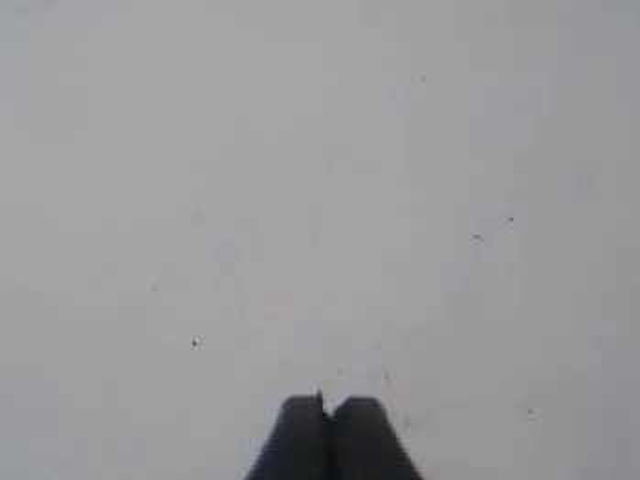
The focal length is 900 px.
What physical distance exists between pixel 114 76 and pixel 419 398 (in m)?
0.23

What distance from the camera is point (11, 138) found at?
0.40 m

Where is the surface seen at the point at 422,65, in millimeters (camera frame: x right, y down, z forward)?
(48, -82, 419)

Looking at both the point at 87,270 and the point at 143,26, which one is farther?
the point at 143,26

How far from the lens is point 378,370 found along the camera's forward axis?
295 mm

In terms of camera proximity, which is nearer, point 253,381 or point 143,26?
point 253,381

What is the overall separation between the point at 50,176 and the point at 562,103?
0.724 feet

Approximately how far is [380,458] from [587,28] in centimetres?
37.5

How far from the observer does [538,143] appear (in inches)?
14.66

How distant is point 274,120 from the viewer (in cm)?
39.6

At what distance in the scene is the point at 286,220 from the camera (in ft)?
1.15

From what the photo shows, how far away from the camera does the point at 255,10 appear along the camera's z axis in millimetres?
465

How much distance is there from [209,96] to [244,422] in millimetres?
180

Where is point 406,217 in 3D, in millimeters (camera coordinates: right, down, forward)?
(33, -9, 347)

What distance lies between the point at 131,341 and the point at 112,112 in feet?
0.45

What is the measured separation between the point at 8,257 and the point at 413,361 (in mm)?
161

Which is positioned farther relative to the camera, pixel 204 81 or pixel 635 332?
pixel 204 81

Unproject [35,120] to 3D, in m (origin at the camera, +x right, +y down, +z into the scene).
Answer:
(-0.129, -0.054, 0.409)

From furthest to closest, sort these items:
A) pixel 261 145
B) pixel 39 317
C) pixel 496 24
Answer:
pixel 496 24 → pixel 261 145 → pixel 39 317

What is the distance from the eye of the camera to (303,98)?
407 millimetres

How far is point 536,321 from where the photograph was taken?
0.30 m

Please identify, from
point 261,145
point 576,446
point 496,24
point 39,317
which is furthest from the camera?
point 496,24

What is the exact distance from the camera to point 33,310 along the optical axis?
326mm
